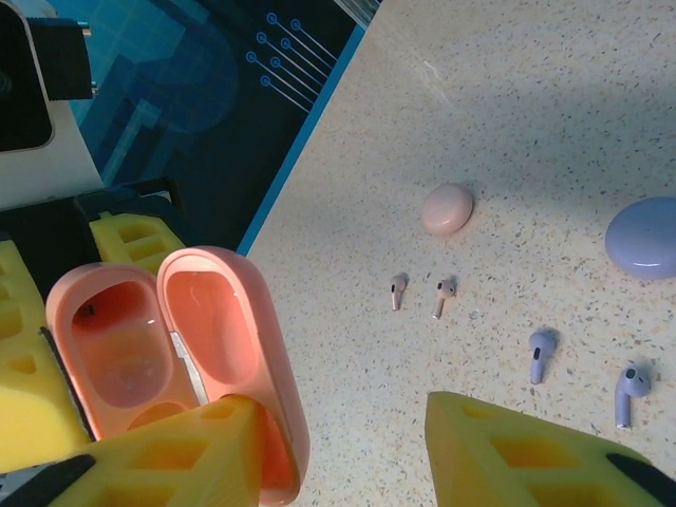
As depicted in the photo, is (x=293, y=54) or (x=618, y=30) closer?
(x=618, y=30)

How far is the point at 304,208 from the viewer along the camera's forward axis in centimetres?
60.9

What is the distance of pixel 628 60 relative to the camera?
30.7 centimetres

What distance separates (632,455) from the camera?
0.205 ft

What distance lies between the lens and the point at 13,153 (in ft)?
0.418

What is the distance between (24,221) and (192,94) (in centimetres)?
60.8

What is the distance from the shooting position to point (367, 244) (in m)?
0.459

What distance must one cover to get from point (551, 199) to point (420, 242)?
0.123 m

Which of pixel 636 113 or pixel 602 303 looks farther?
pixel 636 113

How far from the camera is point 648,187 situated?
26.1 centimetres

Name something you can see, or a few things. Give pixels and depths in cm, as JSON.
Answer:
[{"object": "bench", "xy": [528, 106], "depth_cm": 36.3}]

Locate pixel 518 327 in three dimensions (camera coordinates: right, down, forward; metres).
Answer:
(0.125, 0.049, 0.289)

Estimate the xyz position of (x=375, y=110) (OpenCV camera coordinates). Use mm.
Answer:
(49, -202, 566)

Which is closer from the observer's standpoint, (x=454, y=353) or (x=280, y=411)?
(x=280, y=411)

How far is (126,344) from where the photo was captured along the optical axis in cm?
9.3

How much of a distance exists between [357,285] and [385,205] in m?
0.096

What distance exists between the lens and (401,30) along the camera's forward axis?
0.604 meters

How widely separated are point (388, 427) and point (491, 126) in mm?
287
